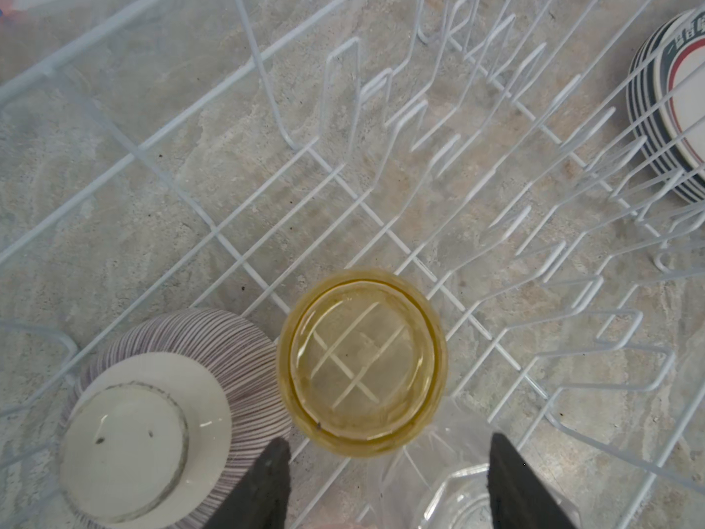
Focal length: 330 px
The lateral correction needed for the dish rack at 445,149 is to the right.
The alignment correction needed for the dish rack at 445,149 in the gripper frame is 5.3 centimetres right and 4.6 centimetres up.
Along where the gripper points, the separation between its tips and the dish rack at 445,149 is 21.3 centimetres.
